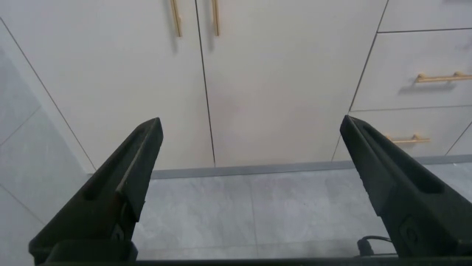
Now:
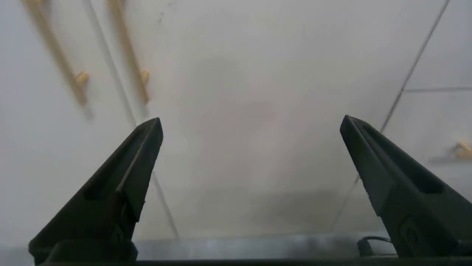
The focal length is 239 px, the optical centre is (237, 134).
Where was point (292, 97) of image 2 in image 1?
[303, 37]
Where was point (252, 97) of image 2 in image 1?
[280, 37]
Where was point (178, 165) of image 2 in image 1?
[228, 88]
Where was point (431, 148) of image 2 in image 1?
[393, 81]
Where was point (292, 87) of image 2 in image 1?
[304, 30]
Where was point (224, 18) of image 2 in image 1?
out of view
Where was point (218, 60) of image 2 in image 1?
[264, 11]
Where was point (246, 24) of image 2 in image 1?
out of view
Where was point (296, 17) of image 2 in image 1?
out of view
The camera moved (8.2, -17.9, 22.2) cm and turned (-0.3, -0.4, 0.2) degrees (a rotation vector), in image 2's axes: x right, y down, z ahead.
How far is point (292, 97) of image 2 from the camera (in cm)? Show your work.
Same point in image 1: (303, 37)
Lens distortion: small
With the camera's turn undone = (303, 37) rotated by (0.3, 0.4, -0.2) degrees = (305, 35)
Shift in y = 35 − 97 = -62 px
Pixels from centre = 35 − 134 = -99 px
Depth = (focal length × move down − pixels from centre × move ahead) / shift = (239 × (-17.9) − (-99) × 22.2) / (-62) = (-4278.1 − (-2197.8)) / (-62) = -2080.3 / (-62) = 33.6 cm
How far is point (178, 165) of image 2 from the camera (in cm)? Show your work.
Same point in image 1: (228, 88)
Lens distortion: small
With the camera's turn undone = (228, 88) rotated by (0.3, 0.4, -0.2) degrees = (229, 87)
Shift in y = 87 − 165 = -78 px
Pixels from centre = 87 − 134 = -47 px
Depth = (focal length × move down − pixels from centre × move ahead) / shift = (239 × (-17.9) − (-47) × 22.2) / (-78) = (-4278.1 − (-1043.4)) / (-78) = -3234.7 / (-78) = 41.5 cm
